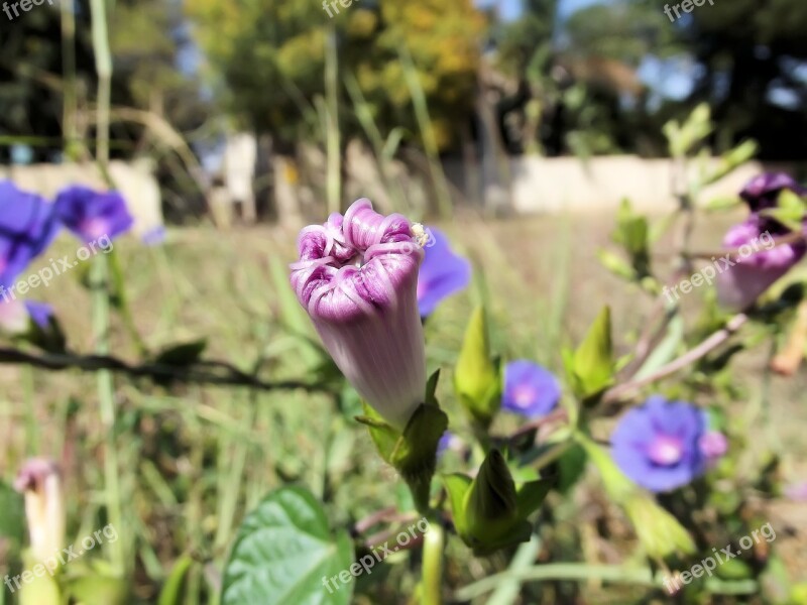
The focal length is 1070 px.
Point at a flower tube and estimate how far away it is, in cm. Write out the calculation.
Pixel: (367, 304)
Opposite edges: (341, 215), (401, 429)
Size in pixels = √((401 - 341)² + (429 - 215)²) = 222 px
True size ≈ 4.2 cm
Distance = focal length · true size / size in pixels = 1070 · 4.2 / 222 = 20.2 cm
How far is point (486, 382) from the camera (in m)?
0.24
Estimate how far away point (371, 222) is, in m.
0.20
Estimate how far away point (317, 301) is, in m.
0.20
